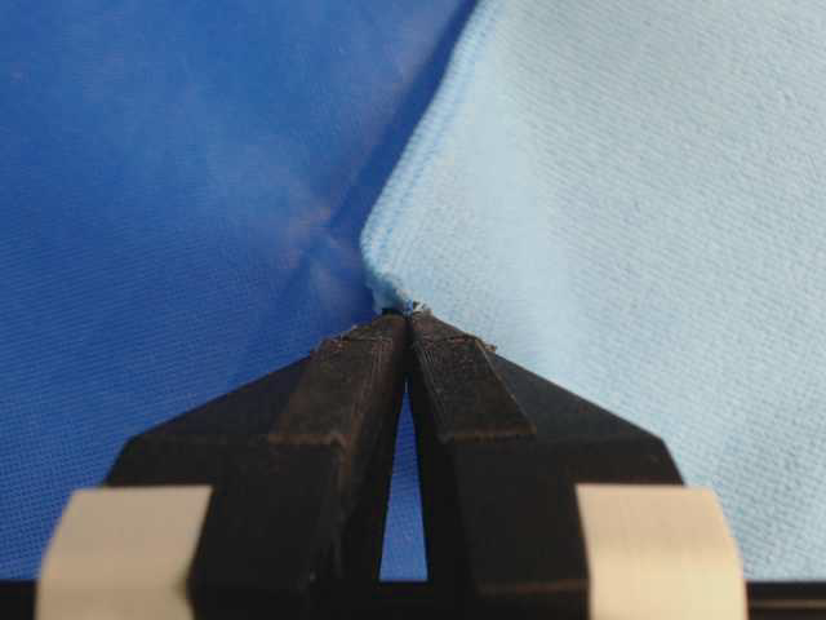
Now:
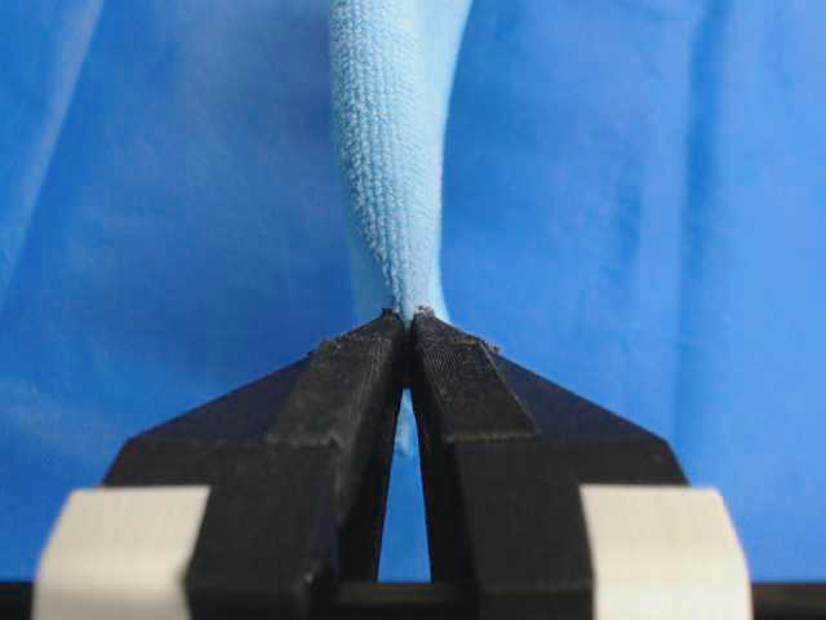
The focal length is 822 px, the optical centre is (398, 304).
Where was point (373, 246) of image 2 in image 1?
moved
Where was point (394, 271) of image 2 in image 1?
moved
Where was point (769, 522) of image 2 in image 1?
out of view
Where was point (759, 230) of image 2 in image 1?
out of view
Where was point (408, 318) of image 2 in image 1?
moved
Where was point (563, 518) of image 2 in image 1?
on the gripper
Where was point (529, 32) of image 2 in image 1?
out of view
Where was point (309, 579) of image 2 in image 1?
on the gripper
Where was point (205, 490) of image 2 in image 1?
on the gripper
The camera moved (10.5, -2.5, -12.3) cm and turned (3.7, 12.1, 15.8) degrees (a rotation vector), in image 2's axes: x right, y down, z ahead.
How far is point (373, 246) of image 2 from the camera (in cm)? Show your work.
Same point in image 1: it moved, so can't triangulate
Depth ≈ 16.1 cm
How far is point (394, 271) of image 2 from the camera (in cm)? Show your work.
Same point in image 1: it moved, so can't triangulate
Depth ≈ 15.8 cm
